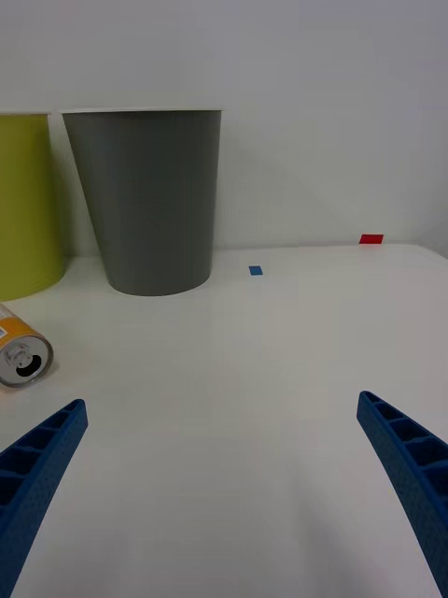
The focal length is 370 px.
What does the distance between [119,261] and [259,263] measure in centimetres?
23.2

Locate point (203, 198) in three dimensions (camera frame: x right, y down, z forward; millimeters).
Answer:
(-25, -129, 469)

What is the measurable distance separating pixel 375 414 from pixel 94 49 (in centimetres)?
58.4

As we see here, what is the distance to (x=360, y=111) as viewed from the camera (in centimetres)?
57.6

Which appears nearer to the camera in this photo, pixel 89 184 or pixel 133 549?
pixel 133 549

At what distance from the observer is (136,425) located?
0.29 m

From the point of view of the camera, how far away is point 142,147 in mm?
398

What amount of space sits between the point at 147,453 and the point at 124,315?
22.0 centimetres

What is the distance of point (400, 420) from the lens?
12.4 cm

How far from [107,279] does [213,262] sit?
175 millimetres

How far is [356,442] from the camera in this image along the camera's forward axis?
276 millimetres

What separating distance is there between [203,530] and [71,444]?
129 millimetres

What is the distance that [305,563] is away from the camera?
201 millimetres

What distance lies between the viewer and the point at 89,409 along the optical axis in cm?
30.9

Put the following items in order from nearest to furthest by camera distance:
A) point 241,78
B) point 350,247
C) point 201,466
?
point 201,466 < point 241,78 < point 350,247

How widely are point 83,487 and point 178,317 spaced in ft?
0.77

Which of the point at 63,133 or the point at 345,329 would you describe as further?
the point at 63,133

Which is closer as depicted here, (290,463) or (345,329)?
(290,463)

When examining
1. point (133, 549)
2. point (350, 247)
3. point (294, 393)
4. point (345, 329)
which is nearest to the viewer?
point (133, 549)

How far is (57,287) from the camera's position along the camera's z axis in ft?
1.75

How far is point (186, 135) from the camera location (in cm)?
40.6

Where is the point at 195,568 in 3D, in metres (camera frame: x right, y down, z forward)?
(-0.015, 0.148, 0.199)

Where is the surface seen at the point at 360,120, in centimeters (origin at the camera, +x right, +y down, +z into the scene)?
(22.1, -28.8, 58.2)
